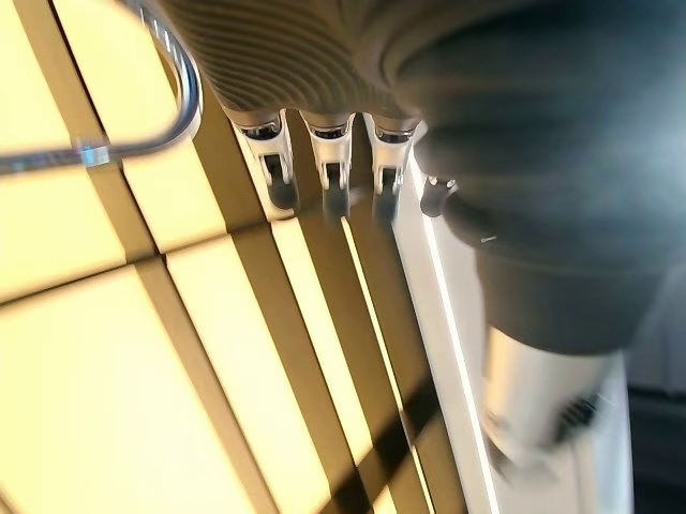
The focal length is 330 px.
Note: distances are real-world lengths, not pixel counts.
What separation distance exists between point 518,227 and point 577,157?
14mm

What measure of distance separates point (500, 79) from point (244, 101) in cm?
6.9

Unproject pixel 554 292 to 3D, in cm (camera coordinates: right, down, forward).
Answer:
(4.0, 0.3, 6.6)

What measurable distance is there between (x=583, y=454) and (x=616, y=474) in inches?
0.82

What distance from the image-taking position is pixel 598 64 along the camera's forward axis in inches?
1.66

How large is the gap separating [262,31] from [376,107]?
0.090 feet

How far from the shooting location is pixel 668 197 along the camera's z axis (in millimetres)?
47

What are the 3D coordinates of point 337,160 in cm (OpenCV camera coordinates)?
(-0.5, -4.8, 14.0)

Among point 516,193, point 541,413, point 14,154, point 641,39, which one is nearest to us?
point 641,39

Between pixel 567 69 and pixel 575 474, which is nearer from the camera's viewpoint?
pixel 567 69

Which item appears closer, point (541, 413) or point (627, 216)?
point (627, 216)

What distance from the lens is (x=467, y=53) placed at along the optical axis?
0.05m

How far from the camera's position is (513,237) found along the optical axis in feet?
0.20

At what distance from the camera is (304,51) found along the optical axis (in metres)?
0.07

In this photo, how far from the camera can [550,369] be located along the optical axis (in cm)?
7.9

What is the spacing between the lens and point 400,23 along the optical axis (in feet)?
0.18

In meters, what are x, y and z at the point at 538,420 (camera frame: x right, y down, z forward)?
(0.046, 0.036, 0.083)

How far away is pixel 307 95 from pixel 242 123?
33 millimetres

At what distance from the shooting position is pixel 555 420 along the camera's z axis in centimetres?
8.0

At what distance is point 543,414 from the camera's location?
8.2 cm

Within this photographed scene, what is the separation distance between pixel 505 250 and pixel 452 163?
0.063 ft

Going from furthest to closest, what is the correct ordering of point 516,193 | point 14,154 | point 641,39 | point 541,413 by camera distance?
point 14,154
point 541,413
point 516,193
point 641,39

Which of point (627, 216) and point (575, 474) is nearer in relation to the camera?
point (627, 216)
